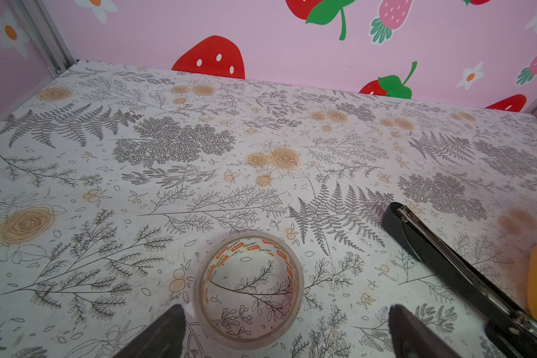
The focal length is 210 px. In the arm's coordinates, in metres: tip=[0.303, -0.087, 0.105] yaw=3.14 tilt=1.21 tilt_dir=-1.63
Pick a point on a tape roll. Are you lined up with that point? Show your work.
Tape roll: pixel (248, 293)
Spot straight below the gripper: (270, 353)
Gap right in the picture ≈ -0.022 m
Gap up in the picture ≈ 0.041 m
Picture right, in the arm's axes = (cos(yaw), sin(yaw)) = (cos(3.14), sin(3.14)) = (-1.000, 0.002)
Picture up, in the arm's axes = (-sin(yaw), cos(yaw)) = (-0.002, -1.000)
Move = gap right · picture right + gap up · picture up = -0.022 · (-1.000, 0.002) + 0.041 · (-0.002, -1.000) = (0.022, -0.041) m
Goal = tip + move = (0.303, -0.087) + (0.022, -0.041) = (0.325, -0.128) m
Length of the move = √(0.022² + (-0.041)²) = 0.047 m
Lined up (within 0.02 m)? 0.047 ≥ 0.02, so no
